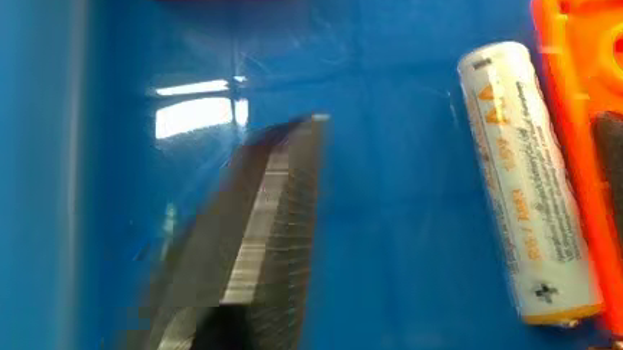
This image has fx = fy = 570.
<question>How much is the width of the battery at (532, 203)?</question>
<answer>14 millimeters.</answer>
<question>How long is it, the battery at (532, 203)?</question>
<answer>52 millimeters.</answer>
